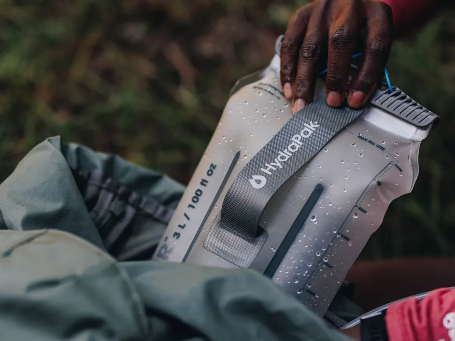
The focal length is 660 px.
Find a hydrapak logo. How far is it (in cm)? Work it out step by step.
Location: (283, 154)
Edge pixels: (253, 187), (316, 122)
Apparent size = sqrt((316 - 253)^2 + (187 - 122)^2) = 91 px
Real size ≈ 8.2 cm
Distance from the camera = focal length * real size / apparent size = 660 * 8.2 / 91 = 59.5 cm
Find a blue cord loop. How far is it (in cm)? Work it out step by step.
Location: (384, 73)
Edge pixels: (320, 71), (389, 78)
Apparent size = sqrt((389 - 320)^2 + (78 - 71)^2) = 69 px
Real size ≈ 6.7 cm
Distance from the camera = focal length * real size / apparent size = 660 * 6.7 / 69 = 64.1 cm
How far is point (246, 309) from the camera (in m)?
0.495
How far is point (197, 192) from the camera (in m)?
0.643
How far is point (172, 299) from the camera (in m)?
0.495
